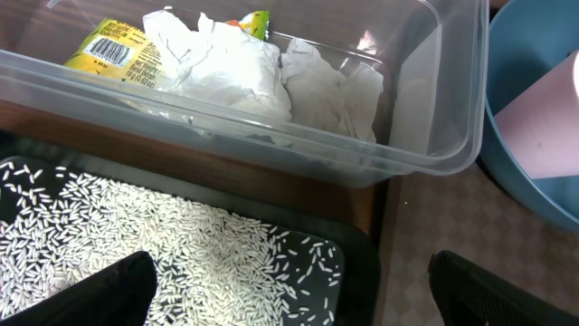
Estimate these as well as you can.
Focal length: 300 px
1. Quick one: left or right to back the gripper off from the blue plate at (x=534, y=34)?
Left
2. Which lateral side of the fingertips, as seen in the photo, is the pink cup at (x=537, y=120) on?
Right
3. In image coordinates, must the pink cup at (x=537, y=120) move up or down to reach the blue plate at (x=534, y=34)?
Up
